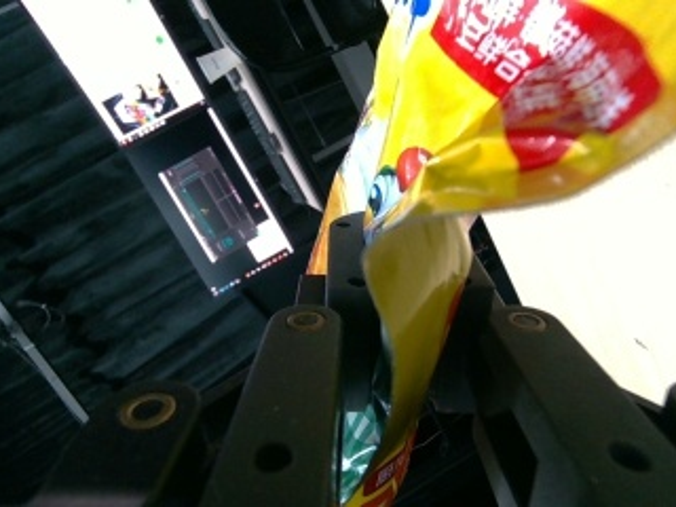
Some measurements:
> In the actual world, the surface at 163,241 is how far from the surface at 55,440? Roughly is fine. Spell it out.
One hundred nineteen centimetres.
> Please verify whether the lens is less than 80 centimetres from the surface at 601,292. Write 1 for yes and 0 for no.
1
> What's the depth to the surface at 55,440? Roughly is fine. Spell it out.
Two hundred forty-four centimetres.
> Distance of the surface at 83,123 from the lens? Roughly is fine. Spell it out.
Two hundred twenty-four centimetres.
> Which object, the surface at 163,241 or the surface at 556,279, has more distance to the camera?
The surface at 163,241.
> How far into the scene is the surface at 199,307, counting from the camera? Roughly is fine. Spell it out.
Two hundred forty-three centimetres.
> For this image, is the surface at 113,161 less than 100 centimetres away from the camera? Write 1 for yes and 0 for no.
0
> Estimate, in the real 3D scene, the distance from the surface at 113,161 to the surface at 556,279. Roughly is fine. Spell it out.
Two hundred twenty-seven centimetres.
